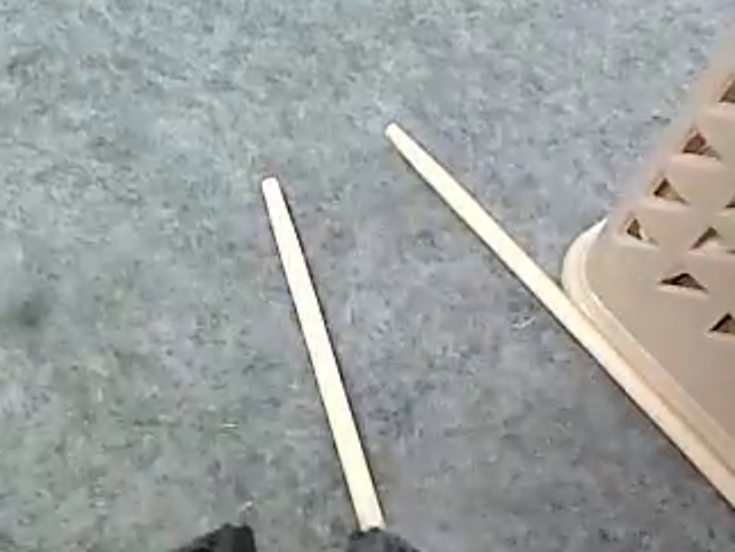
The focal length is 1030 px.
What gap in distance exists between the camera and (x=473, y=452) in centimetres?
24.6

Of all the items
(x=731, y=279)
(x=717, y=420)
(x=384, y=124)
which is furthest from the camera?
(x=384, y=124)

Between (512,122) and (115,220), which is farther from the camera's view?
(512,122)

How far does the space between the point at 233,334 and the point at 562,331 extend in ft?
0.280

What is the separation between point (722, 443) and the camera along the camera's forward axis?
252mm

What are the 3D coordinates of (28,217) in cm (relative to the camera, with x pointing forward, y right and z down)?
(25.6, -8.4, -1.4)

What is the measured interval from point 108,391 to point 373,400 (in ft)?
0.206

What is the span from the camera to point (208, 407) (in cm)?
23.9

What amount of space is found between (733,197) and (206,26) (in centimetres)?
15.6

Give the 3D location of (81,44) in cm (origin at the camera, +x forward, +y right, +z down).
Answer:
(28.7, -7.8, -6.2)

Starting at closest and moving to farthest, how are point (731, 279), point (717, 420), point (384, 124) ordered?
point (731, 279) < point (717, 420) < point (384, 124)

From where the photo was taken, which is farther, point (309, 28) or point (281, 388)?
point (309, 28)

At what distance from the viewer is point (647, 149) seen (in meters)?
0.306

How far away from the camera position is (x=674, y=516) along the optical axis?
0.247m

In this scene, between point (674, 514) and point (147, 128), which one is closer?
point (674, 514)

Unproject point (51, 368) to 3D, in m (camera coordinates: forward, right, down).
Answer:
(0.237, -0.073, 0.021)

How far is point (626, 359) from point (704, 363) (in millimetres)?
21

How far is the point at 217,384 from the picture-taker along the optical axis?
242mm

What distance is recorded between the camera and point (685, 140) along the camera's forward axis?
22.3 cm

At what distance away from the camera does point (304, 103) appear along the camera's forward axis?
0.292m

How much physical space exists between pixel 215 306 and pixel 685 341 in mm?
114

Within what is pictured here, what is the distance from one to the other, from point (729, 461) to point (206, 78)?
0.170 metres

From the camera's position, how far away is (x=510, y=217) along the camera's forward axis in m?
0.284
